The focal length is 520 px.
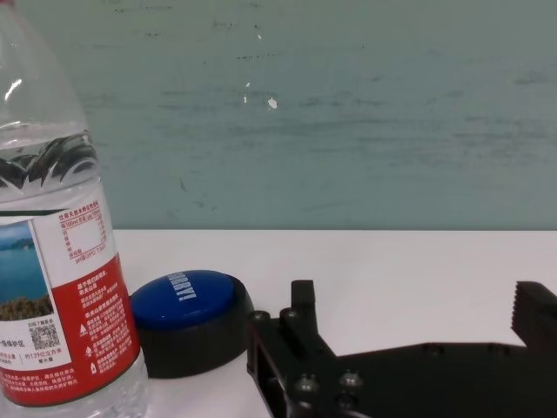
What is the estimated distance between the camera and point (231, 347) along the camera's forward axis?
316mm

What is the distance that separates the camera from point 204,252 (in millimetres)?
487

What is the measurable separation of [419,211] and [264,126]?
0.164m

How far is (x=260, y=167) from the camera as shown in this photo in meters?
0.510

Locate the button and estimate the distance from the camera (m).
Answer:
(186,301), 0.312 m

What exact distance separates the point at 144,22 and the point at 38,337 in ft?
1.169

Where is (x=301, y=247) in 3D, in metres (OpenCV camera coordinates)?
(0.014, 0.029, 0.475)

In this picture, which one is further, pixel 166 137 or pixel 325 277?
pixel 166 137

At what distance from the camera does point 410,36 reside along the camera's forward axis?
434 mm

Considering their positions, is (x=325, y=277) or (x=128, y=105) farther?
(x=128, y=105)

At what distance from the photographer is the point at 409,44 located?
1.432ft

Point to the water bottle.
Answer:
(66, 261)

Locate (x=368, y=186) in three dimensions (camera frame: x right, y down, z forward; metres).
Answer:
(0.076, -0.027, 0.487)

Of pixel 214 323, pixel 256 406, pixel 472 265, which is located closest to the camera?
pixel 256 406

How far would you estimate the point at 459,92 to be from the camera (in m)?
0.439

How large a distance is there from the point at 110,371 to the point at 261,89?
31.1 cm

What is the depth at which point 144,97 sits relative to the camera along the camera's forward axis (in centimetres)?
51.8

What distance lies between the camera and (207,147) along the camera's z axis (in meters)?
0.518

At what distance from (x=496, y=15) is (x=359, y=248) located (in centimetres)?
21.4
